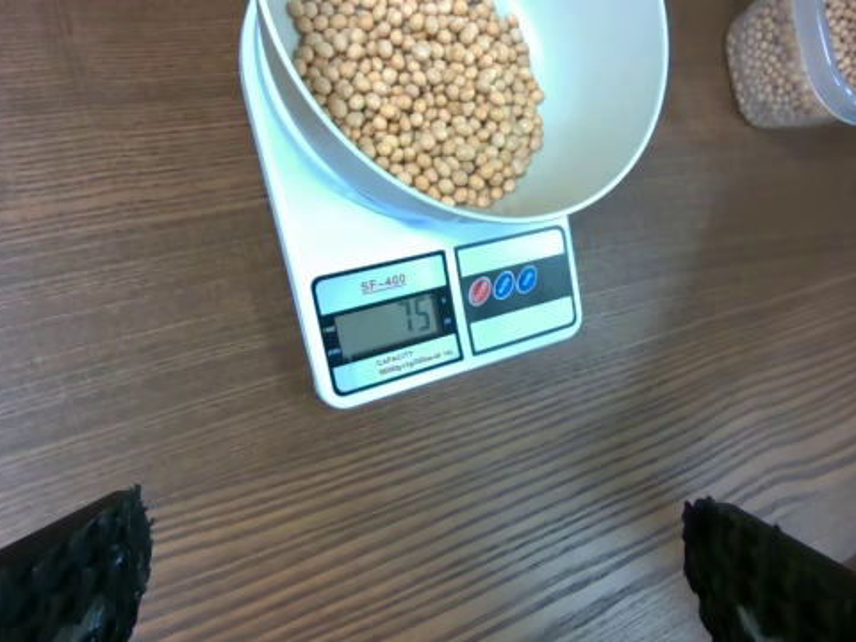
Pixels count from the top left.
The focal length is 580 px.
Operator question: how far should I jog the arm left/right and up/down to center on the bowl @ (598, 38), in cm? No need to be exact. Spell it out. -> Right seven centimetres, up seven centimetres.
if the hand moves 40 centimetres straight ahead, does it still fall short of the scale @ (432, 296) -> No.
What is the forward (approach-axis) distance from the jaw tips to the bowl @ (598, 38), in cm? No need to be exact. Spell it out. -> Twenty-two centimetres.
